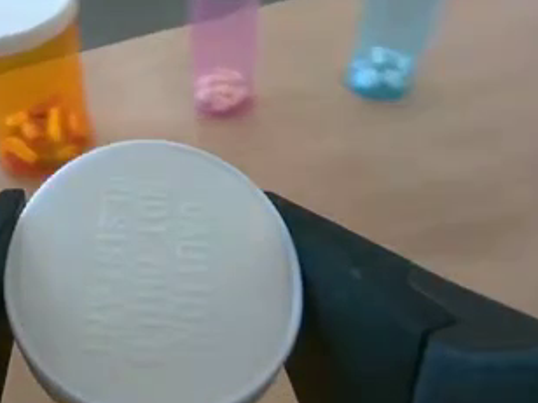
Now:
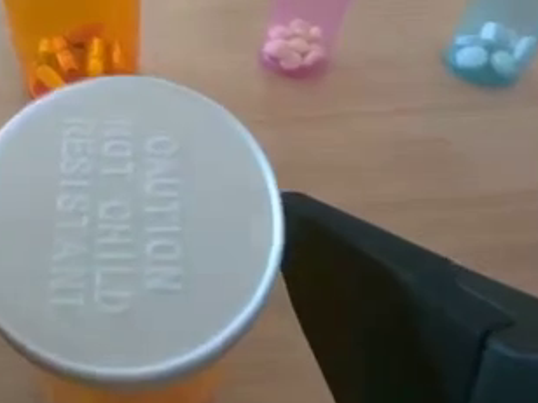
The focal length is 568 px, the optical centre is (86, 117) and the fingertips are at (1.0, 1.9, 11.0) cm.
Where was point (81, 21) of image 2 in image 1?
[38, 96]
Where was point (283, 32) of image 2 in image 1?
[210, 80]
